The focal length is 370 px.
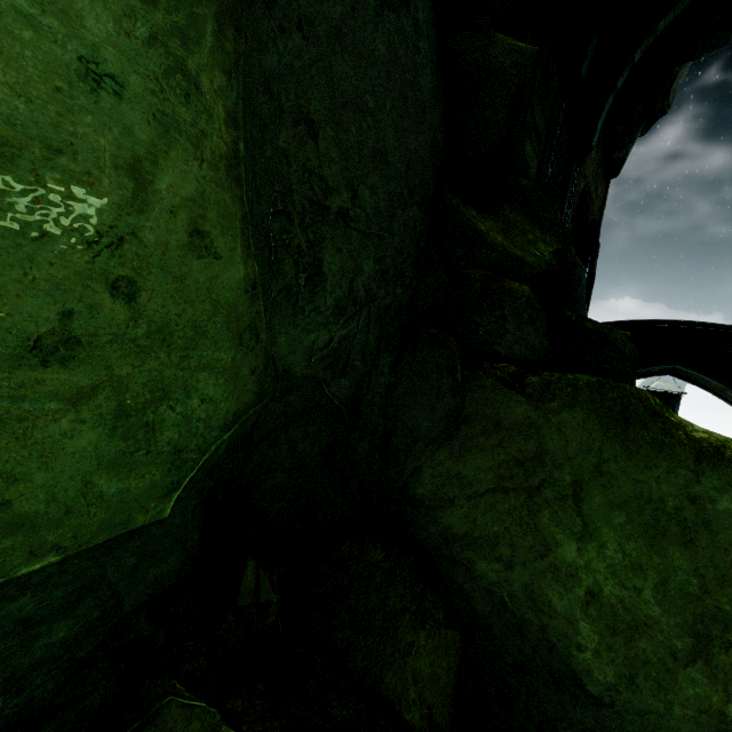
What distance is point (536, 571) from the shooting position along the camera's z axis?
9.65ft

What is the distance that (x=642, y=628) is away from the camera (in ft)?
8.91

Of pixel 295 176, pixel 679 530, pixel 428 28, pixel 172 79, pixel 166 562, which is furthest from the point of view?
pixel 428 28

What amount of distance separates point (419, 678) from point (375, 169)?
421cm

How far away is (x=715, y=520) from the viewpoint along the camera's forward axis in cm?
302

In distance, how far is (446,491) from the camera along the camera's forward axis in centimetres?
343

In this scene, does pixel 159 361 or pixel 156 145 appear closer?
pixel 156 145

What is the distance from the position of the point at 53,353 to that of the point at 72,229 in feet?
1.43

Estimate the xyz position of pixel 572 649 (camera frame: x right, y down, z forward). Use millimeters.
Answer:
(1512, 2073, 2680)

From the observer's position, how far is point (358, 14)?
9.71 feet

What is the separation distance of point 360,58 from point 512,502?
13.1 feet

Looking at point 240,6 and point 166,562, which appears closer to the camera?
point 240,6

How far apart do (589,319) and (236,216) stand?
6846 mm

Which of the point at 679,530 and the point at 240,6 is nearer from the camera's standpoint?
the point at 240,6

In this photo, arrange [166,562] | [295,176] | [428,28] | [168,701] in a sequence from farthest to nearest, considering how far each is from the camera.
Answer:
[428,28] > [295,176] > [166,562] > [168,701]

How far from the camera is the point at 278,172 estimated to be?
2.66 metres

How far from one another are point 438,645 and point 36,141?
3.68m

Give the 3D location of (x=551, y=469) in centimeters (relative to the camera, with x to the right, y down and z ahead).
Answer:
(165, 92, 325)

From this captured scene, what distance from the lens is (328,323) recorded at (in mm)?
3252

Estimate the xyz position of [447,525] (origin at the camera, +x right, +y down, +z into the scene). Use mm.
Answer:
(748, 1459, 3346)

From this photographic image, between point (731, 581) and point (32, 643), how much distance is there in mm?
4713

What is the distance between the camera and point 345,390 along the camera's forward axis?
354 centimetres

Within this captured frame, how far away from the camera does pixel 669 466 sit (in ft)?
10.5
